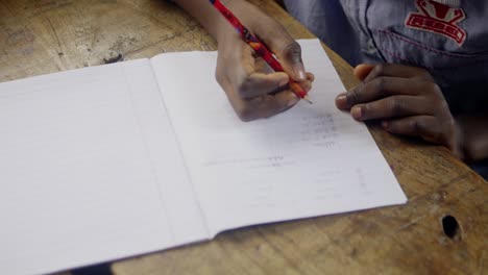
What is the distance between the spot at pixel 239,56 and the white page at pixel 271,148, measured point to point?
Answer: About 7.6 cm.
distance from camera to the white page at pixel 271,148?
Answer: About 50.7 cm.
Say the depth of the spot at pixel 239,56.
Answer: About 53.3 cm.
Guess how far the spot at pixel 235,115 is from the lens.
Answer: About 52.9 cm.
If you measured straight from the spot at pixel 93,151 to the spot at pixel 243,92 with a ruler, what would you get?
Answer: About 11.5 cm.
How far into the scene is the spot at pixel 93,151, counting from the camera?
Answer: About 49.6 cm.
